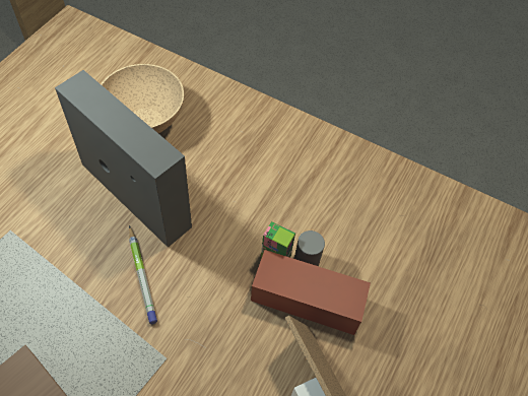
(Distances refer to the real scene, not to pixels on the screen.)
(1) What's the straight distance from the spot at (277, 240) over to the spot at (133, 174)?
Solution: about 7.3in
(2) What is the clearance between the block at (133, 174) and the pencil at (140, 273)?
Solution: about 0.6in
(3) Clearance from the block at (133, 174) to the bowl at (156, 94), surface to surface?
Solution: about 0.4in
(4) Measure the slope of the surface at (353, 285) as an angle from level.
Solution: about 0°
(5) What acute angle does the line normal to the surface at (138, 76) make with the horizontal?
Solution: about 23°
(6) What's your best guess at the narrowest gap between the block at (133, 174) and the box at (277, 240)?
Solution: about 3.9in
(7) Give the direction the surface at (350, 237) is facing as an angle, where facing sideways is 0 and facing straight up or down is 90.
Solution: about 90°
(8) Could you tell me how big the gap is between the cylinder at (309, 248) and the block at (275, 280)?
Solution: about 0.4in
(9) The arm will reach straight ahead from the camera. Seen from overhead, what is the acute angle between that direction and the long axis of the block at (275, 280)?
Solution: about 78°
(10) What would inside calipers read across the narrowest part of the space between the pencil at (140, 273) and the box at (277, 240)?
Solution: about 5.7in
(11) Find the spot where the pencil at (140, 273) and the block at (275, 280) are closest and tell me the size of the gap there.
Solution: about 4.5in
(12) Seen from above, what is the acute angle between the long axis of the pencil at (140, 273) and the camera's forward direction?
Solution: about 24°
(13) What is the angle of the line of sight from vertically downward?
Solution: about 32°
